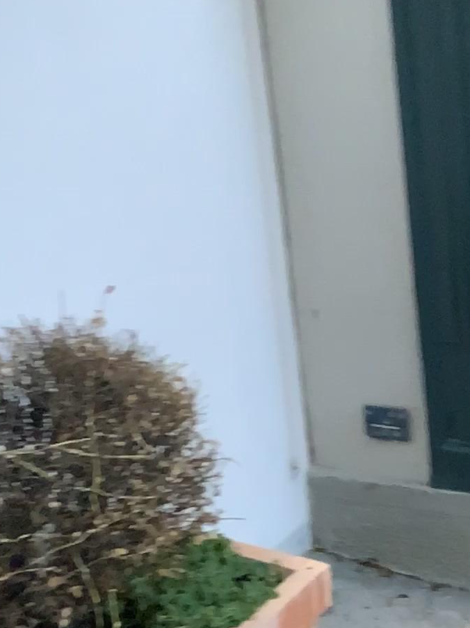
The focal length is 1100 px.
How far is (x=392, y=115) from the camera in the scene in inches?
89.7

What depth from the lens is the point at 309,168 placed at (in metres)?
2.42

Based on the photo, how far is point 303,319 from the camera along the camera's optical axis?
250 cm

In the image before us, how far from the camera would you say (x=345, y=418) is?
2515 mm

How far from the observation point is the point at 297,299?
98.2 inches

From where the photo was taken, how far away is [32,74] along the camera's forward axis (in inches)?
73.3

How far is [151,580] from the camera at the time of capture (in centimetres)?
135

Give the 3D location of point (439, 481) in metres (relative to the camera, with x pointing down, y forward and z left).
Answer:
(0.37, 2.42, -0.45)

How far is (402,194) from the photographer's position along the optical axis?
7.54 feet

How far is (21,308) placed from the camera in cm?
186

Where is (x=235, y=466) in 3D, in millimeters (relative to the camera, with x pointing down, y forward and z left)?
(329, 2440, -3)
